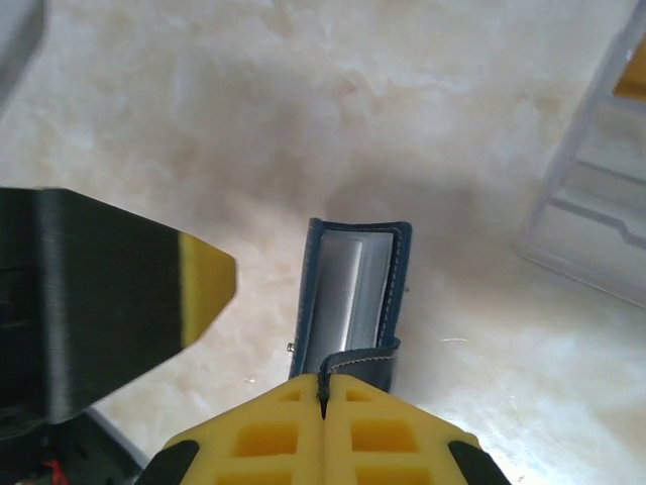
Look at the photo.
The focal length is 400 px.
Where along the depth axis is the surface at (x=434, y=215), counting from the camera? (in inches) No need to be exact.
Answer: approx. 7 in
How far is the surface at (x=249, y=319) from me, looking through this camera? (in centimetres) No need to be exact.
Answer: approx. 23 cm
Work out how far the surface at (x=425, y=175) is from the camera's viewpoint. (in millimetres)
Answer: approx. 191 mm
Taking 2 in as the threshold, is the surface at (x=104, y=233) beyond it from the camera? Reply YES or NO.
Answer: YES
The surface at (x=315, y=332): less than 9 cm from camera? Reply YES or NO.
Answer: NO
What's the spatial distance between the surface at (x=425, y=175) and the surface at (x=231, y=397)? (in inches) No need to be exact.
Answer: approx. 7 in
